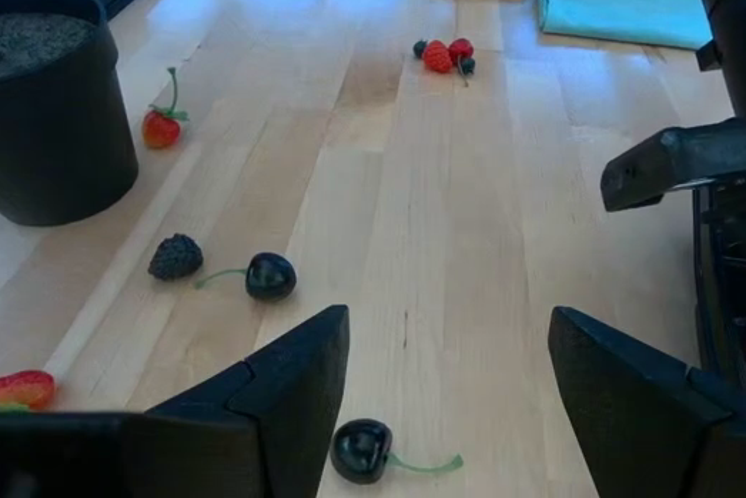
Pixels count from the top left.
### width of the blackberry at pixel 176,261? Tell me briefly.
Somewhere near 2.8 centimeters.

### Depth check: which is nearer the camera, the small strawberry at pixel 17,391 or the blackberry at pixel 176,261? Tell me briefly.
The small strawberry is closer to the camera.

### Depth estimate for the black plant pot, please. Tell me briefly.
The depth is 23.2 centimeters.

